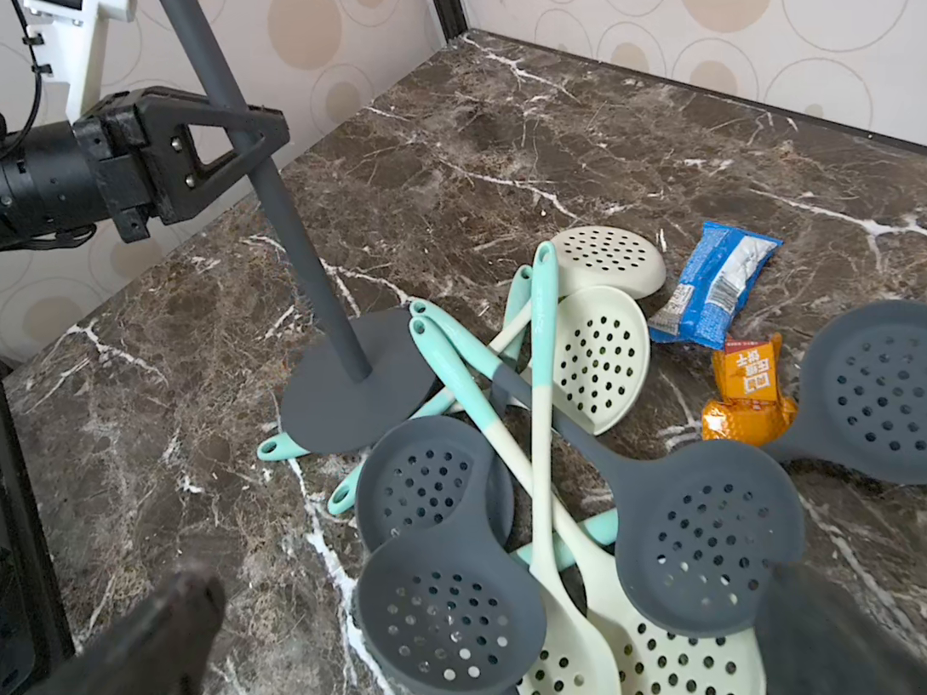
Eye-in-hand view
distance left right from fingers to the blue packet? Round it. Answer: right 7 inches
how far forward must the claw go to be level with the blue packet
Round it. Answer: about 13 inches
